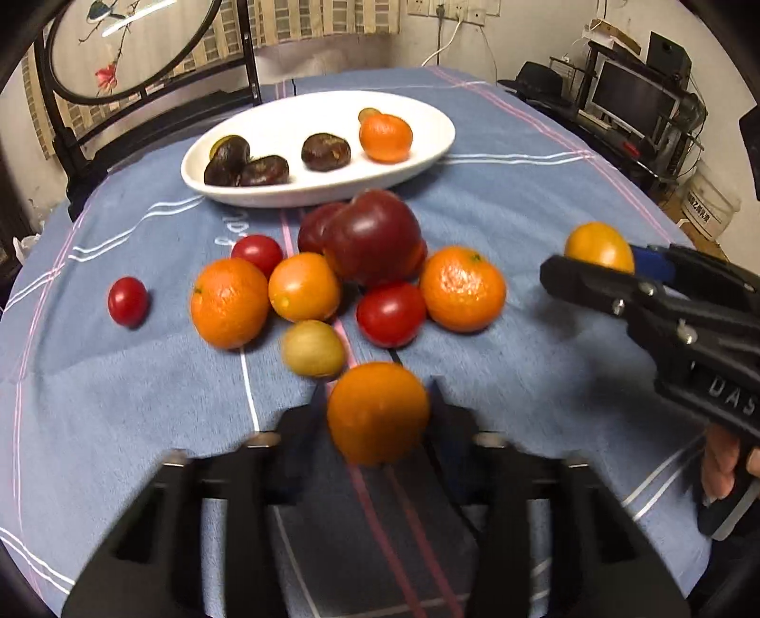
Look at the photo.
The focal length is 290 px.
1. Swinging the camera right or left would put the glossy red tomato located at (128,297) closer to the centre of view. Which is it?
Left.
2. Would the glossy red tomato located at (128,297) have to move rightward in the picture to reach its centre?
Yes.
